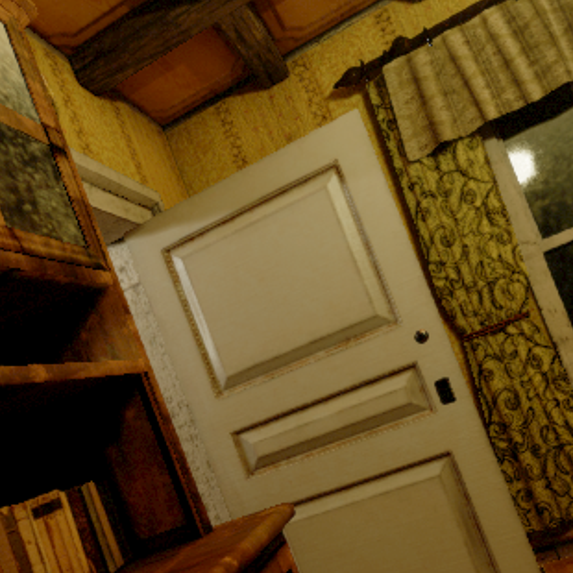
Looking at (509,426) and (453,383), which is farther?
(509,426)

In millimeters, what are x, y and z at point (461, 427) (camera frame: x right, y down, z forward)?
(665, 552, 2205)

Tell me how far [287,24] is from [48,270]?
2522mm

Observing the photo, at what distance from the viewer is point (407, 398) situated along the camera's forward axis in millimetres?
2270

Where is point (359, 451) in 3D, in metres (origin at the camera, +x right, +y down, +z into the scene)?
(0.29, 0.68, 2.30)

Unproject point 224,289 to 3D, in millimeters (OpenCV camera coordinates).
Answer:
(-262, 34, 2519)

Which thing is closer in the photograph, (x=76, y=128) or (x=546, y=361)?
(x=76, y=128)

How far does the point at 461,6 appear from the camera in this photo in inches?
128

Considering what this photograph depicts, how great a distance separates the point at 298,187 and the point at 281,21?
1.13 meters

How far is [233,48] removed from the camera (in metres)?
3.24

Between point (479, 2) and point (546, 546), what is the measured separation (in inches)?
104

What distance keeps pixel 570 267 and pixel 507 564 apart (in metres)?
1.58

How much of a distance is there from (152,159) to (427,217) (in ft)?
4.76

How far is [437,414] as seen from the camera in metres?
2.23

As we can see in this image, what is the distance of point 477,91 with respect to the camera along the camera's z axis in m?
2.99

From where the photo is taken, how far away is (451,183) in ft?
10.0

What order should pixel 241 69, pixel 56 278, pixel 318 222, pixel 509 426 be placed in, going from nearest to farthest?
pixel 56 278 < pixel 318 222 < pixel 509 426 < pixel 241 69

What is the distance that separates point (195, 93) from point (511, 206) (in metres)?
1.78

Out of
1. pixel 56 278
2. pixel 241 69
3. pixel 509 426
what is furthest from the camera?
pixel 241 69

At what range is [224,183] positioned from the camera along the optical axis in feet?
8.41

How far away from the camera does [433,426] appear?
7.32ft

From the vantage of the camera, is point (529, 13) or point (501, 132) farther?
point (501, 132)

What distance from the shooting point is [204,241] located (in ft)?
8.46
